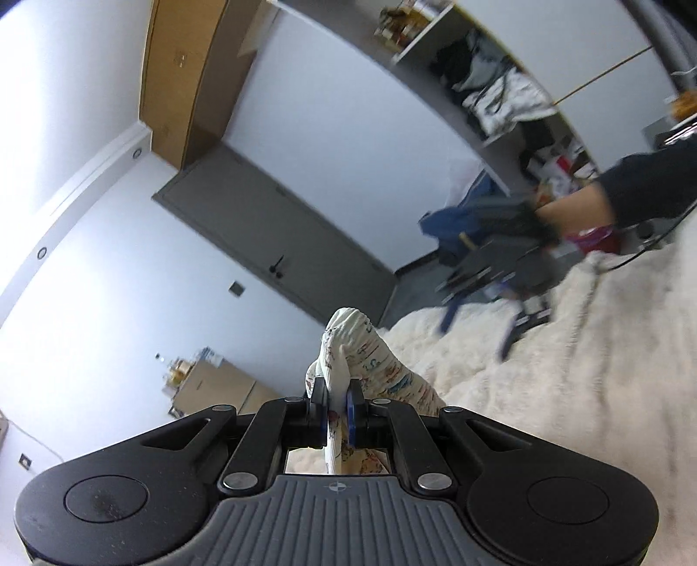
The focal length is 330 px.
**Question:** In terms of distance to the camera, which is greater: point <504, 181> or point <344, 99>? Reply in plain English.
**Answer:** My answer is point <344, 99>.

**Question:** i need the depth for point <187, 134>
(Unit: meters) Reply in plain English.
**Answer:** Estimated at 1.90 m.

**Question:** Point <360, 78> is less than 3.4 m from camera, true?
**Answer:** Yes

